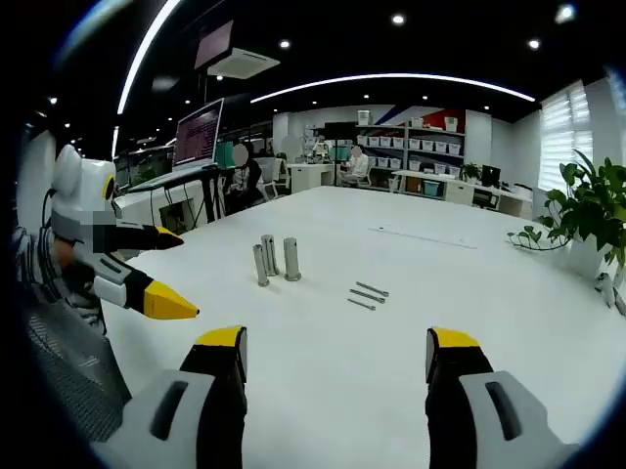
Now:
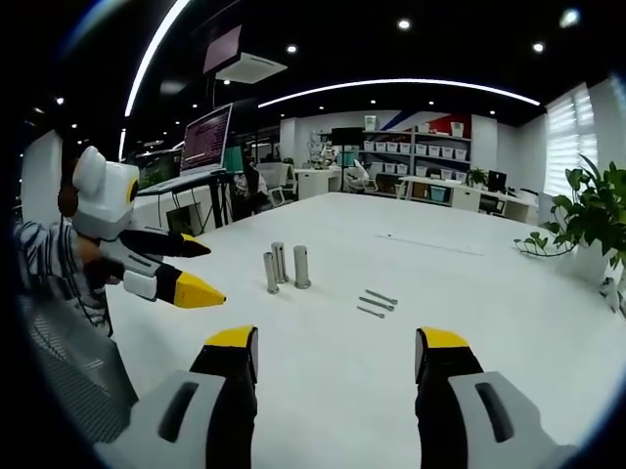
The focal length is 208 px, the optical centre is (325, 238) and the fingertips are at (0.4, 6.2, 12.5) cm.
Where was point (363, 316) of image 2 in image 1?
[355, 308]
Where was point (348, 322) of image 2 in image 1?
[340, 315]
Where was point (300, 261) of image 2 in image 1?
[290, 253]
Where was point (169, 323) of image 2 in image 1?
[156, 325]
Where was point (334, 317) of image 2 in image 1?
[324, 309]
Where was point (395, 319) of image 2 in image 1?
[387, 312]
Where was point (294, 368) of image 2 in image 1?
[286, 362]
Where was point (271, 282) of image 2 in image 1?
[261, 275]
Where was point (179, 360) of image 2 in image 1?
[169, 359]
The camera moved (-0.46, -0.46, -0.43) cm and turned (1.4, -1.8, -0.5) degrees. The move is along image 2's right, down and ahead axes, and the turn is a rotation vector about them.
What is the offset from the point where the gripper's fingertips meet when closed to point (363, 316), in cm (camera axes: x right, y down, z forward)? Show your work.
Match in image 1: (355, 308)
Lens distortion: small
Corrected for the turn = (355, 308) rotated by (-1.4, 1.8, 0.5) degrees = (361, 314)
Disparity in x = 361 - 363 = -2 px, too small to triangulate
Depth ≈ 25.2 cm
Right of the camera ≈ 4.9 cm
Down from the camera ≈ 10.0 cm
Offset = (right, down, depth) - fingertips = (4.9, 10.0, 25.2) - (0.4, 6.2, 12.5) = (4.5, 3.8, 12.7) cm
Between the fingers? no
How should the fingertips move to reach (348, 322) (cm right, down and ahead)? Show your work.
Match in image 1: (340, 315)
Lens distortion: small
Corrected for the turn = (340, 315) rotated by (-1.4, 1.8, 0.5) degrees = (346, 321)
Disparity in x = 346 - 348 = -2 px, too small to triangulate
Depth ≈ 24.2 cm
Right of the camera ≈ 2.8 cm
Down from the camera ≈ 10.4 cm
Offset = (right, down, depth) - fingertips = (2.8, 10.4, 24.2) - (0.4, 6.2, 12.5) = (2.4, 4.2, 11.7) cm
Between the fingers? no
